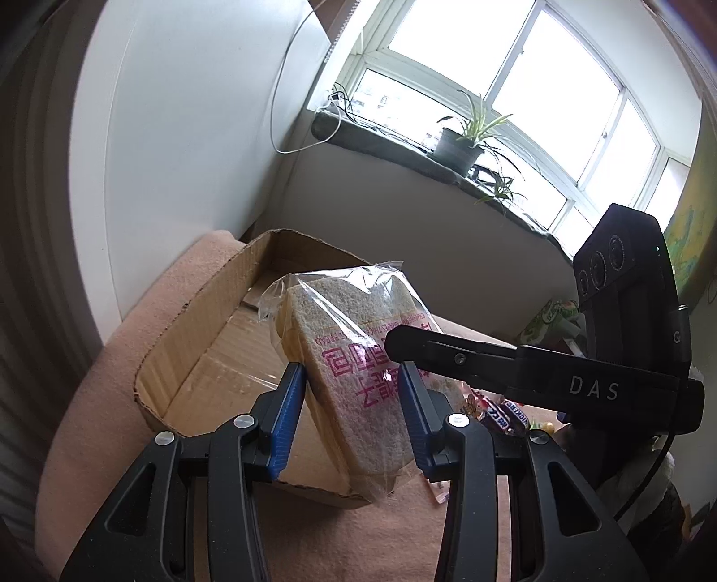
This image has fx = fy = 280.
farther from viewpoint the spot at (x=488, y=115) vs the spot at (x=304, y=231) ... The spot at (x=488, y=115)
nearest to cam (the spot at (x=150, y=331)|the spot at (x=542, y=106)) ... The spot at (x=150, y=331)
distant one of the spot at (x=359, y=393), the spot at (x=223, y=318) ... The spot at (x=223, y=318)
